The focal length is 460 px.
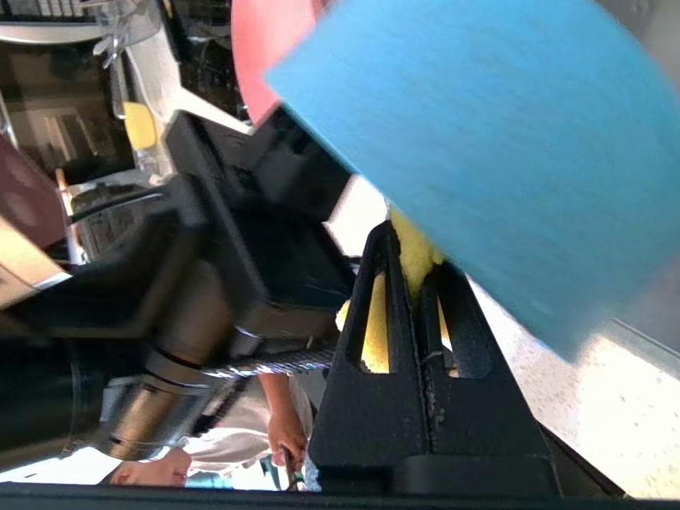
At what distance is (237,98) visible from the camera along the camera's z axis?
0.641 m

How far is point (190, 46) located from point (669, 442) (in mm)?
828

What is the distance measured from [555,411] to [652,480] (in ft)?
0.219

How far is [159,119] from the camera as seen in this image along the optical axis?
106.3 centimetres

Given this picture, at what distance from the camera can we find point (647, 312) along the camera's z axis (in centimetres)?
27.6

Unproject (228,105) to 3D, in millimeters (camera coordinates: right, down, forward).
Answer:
(-161, -215, 667)

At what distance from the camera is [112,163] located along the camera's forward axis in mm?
1231

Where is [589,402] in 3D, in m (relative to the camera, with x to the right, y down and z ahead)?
(0.162, 0.096, 0.288)

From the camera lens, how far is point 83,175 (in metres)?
1.202

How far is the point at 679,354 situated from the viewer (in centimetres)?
24.5

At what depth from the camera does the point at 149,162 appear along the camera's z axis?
47.89 inches

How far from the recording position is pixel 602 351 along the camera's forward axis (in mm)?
270

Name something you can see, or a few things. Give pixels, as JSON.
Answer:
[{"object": "sponge", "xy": [407, 244]}]

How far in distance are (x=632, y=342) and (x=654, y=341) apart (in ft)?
0.042
